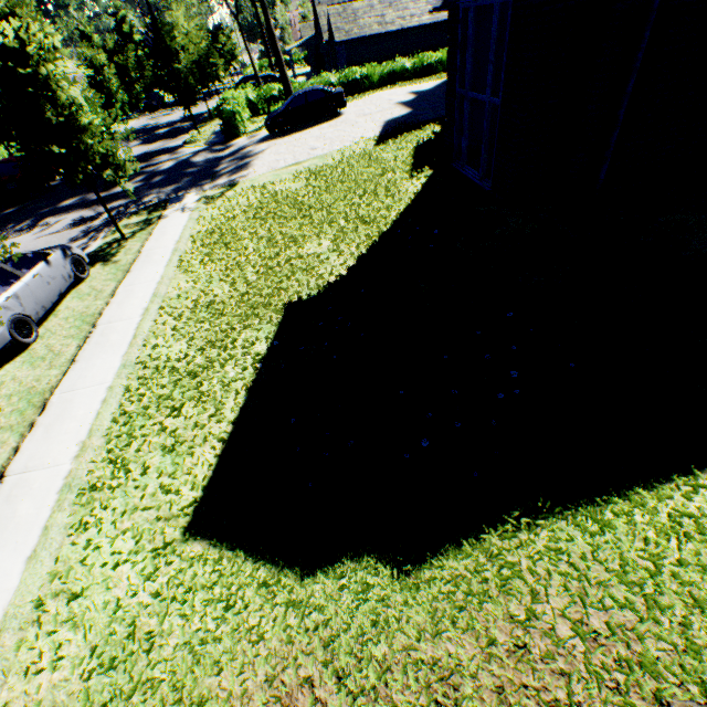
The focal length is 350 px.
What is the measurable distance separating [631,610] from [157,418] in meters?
6.72

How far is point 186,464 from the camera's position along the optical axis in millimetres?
5395

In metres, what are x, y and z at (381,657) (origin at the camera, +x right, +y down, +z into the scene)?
(0.25, 2.70, 3.14)

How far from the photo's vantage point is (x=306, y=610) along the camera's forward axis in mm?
3654

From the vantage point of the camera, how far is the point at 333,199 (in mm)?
11422

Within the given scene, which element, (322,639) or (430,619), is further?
(322,639)

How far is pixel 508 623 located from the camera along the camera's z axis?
9.86 feet

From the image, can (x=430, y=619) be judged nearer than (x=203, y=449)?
Yes

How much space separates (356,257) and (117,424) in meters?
5.89

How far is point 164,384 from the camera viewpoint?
22.1ft

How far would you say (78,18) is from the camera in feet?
171

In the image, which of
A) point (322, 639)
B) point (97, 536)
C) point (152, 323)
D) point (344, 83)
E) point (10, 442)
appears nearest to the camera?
point (322, 639)

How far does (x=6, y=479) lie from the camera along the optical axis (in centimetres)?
560

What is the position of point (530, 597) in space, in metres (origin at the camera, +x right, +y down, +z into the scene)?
(1.56, 2.14, 3.10)

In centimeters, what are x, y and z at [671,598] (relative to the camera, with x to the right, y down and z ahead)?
(266, 205, 296)

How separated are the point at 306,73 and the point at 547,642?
65.6 meters

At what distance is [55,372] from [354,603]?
7.69 metres

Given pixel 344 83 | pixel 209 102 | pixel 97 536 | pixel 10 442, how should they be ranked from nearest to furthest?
1. pixel 97 536
2. pixel 10 442
3. pixel 344 83
4. pixel 209 102

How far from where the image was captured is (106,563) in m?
4.50

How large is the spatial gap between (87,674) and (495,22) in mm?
12112

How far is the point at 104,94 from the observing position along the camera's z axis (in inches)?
1384

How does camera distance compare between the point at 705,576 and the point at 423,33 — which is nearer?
the point at 705,576

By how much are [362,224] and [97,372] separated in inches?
281
